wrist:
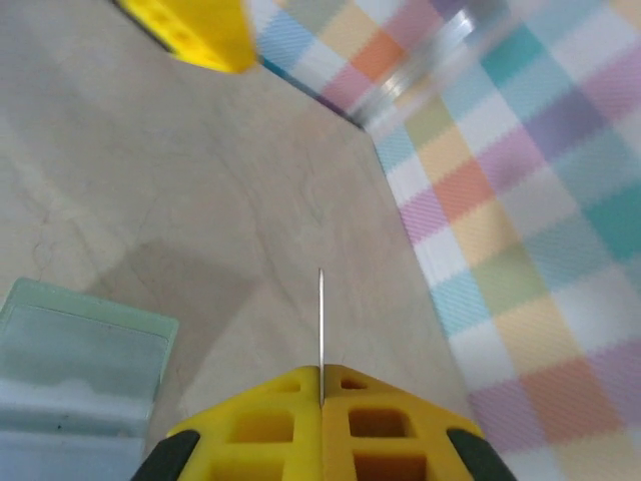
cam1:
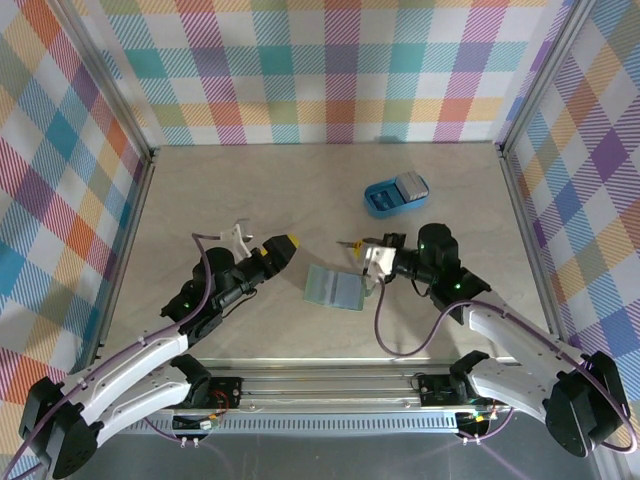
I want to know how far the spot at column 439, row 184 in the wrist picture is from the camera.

Maybe 28.0 in.

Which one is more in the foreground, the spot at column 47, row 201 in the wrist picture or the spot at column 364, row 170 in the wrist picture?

the spot at column 47, row 201 in the wrist picture

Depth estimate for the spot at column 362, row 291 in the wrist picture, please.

The camera is 20.9 in from the spot at column 362, row 291 in the wrist picture.

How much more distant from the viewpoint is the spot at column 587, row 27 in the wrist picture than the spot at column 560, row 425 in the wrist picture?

The spot at column 587, row 27 in the wrist picture sits 3.8 in further back.

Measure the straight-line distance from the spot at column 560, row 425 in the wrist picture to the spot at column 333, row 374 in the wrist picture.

Estimated: 21.7 in.

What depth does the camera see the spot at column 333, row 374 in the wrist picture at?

It's about 3.4 in away.

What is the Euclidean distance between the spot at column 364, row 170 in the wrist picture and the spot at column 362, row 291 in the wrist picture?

Somewhere around 11.5 in.

